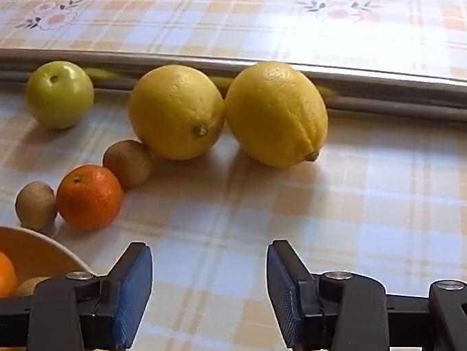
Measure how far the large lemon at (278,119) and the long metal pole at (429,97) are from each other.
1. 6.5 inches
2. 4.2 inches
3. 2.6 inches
2
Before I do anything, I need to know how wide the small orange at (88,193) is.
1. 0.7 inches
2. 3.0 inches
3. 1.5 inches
3
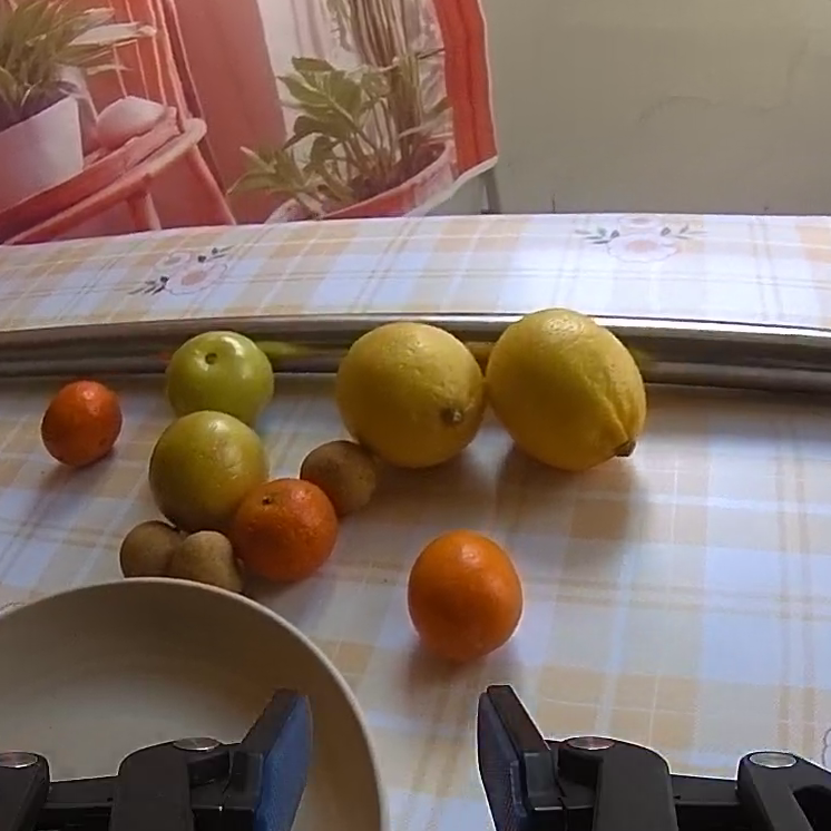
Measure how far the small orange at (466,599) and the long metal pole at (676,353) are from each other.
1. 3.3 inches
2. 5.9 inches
2
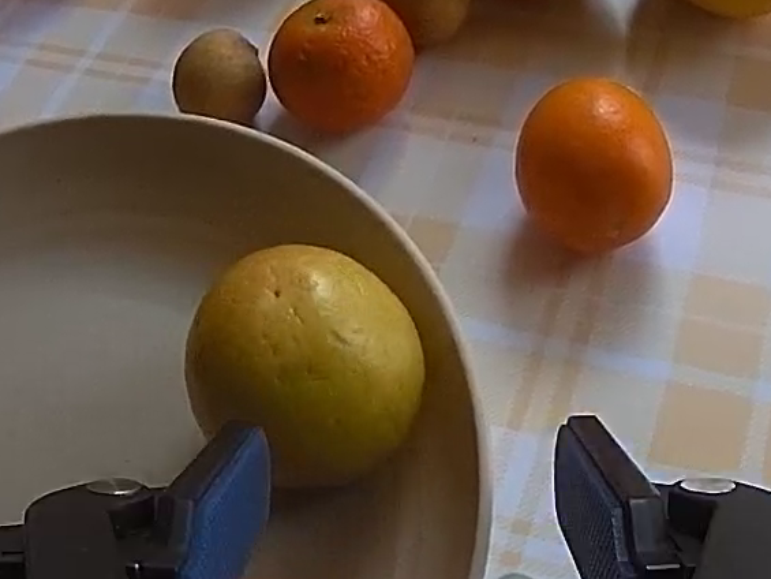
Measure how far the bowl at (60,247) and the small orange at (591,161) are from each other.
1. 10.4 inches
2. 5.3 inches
2
